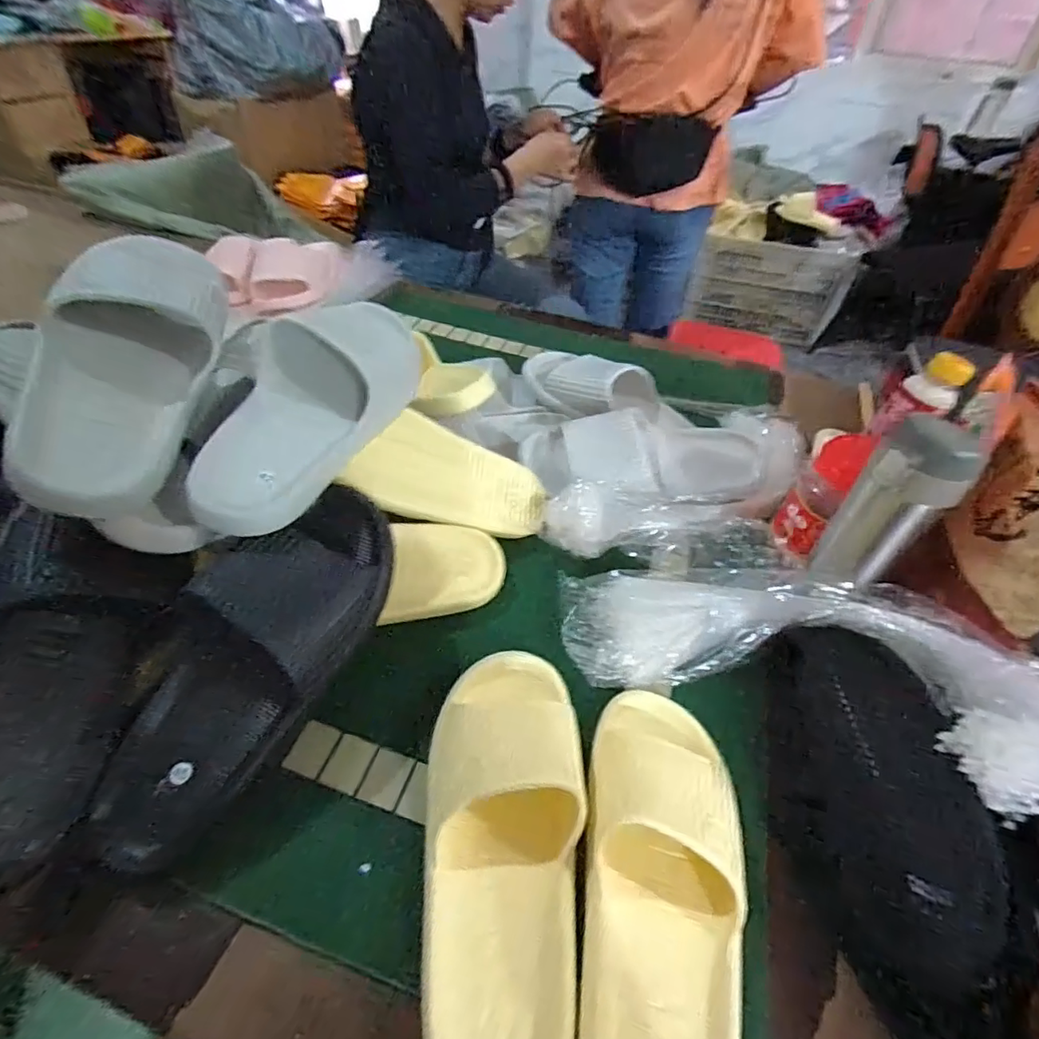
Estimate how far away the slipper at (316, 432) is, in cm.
47.4
